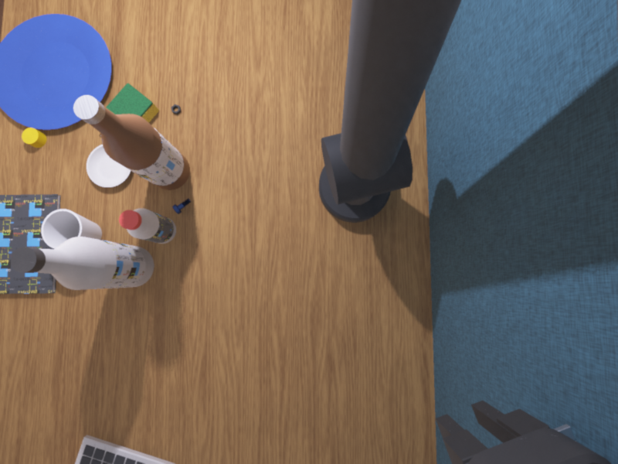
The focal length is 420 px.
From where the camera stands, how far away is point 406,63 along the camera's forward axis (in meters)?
0.326

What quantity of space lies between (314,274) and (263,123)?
0.307 meters

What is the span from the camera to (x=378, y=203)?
2.487 ft

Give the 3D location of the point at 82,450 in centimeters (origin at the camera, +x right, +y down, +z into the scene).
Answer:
(-39.8, 38.3, 73.6)

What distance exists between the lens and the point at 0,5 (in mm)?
1822

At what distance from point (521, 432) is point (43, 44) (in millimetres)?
1004

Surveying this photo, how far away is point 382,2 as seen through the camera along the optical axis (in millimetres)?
274

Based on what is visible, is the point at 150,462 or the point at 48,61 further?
the point at 48,61

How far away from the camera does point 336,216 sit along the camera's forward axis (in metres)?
0.777

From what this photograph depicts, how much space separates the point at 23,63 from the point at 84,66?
12.1 cm

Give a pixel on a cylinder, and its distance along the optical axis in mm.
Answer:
(34, 138), 787 mm

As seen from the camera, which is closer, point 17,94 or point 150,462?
point 150,462

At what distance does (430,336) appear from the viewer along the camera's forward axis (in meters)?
0.766

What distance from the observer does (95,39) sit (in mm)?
818

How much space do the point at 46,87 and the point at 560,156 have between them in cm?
88.7

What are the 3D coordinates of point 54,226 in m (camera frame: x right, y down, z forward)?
(-0.442, -0.010, 0.728)

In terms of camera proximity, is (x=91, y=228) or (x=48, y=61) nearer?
(x=91, y=228)

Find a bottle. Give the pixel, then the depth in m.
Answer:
(147, 225), 0.673 m

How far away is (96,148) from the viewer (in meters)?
0.792
